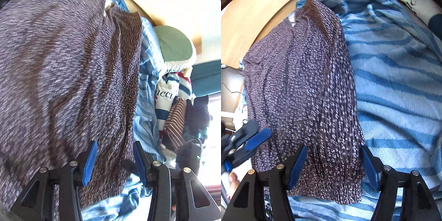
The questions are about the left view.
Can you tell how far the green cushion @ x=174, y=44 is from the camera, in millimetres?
Around 413 mm.
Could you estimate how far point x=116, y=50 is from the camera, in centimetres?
Its depth is about 30.6 cm.
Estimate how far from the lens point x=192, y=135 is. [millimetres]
Its depth is about 332 mm.
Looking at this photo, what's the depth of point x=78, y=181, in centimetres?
Around 6.1 cm.
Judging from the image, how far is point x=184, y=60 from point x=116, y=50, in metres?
That's roughly 0.390 m.
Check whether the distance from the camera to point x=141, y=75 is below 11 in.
no
